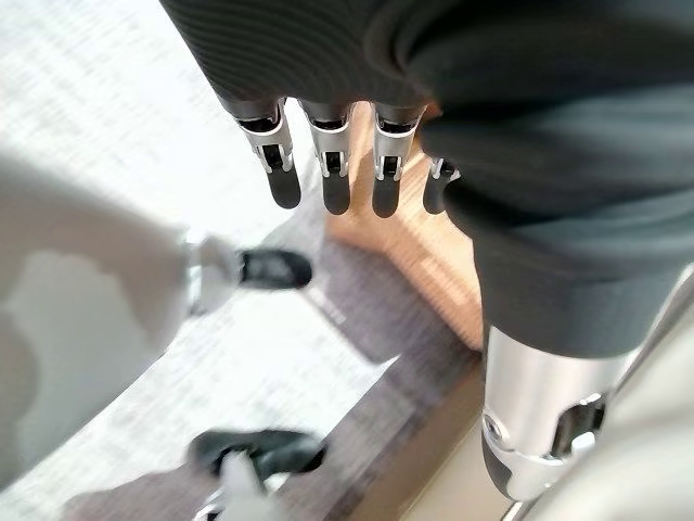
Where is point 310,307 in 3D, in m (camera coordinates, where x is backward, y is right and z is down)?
(-0.557, -0.073, 0.047)

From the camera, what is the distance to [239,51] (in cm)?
7.3

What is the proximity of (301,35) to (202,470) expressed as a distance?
580mm

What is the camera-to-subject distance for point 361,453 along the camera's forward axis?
0.57 meters

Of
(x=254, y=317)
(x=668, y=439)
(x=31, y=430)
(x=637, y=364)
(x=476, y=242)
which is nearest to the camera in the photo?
(x=476, y=242)

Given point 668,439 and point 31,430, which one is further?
point 668,439

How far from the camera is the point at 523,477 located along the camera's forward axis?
0.269 ft

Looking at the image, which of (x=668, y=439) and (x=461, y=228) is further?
(x=668, y=439)

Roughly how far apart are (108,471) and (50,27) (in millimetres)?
644

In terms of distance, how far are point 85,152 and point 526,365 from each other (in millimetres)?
625

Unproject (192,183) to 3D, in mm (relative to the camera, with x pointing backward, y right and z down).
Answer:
(-519, -250, -147)

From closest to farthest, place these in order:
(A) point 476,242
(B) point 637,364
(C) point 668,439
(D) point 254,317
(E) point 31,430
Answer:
(A) point 476,242
(E) point 31,430
(C) point 668,439
(B) point 637,364
(D) point 254,317

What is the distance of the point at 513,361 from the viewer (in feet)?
0.22

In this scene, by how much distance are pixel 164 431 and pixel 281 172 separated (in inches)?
19.74

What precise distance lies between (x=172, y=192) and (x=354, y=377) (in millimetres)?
409

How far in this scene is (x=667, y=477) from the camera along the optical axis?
0.31 m

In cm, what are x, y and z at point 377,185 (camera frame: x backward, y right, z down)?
(-16.9, 1.2, -4.8)

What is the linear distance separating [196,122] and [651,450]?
706 millimetres

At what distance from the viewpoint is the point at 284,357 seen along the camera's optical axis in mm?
544

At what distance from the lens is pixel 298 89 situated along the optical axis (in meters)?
0.08

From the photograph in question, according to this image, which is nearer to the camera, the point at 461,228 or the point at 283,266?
the point at 461,228

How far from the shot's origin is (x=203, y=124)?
52.6 cm

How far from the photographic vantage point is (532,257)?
0.05 m
